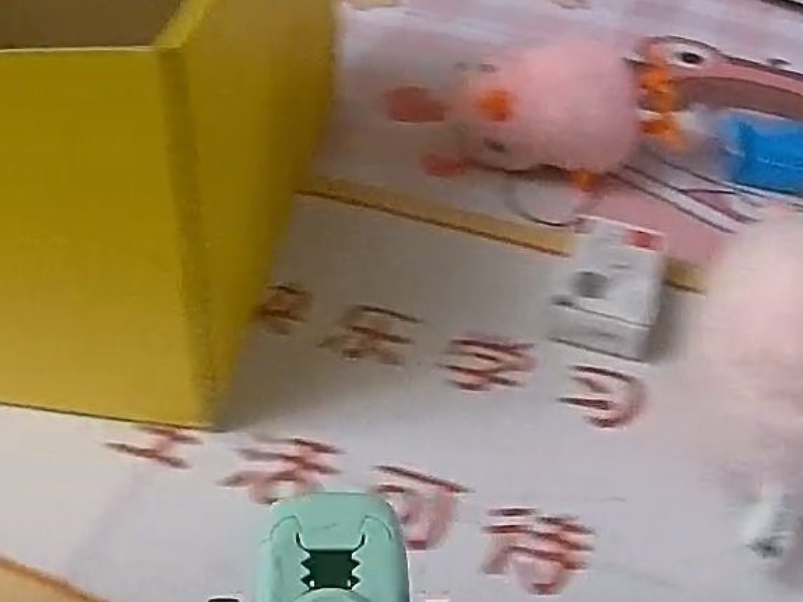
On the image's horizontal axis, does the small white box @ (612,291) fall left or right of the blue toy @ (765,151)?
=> left
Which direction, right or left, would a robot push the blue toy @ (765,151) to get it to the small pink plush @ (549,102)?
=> left
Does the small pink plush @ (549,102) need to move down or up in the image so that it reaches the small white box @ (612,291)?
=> down
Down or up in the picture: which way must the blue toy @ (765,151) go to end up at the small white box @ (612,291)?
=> down
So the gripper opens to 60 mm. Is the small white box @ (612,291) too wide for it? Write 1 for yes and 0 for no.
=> 0
